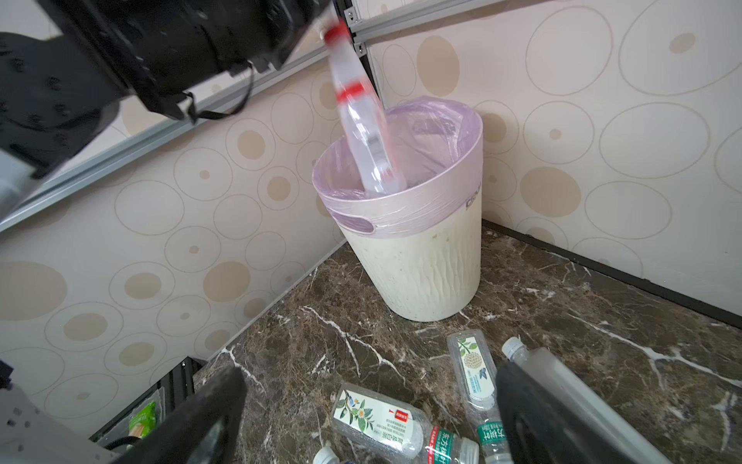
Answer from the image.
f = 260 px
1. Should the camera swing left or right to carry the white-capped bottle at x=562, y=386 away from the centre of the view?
left
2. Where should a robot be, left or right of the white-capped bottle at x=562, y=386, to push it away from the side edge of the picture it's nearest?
right
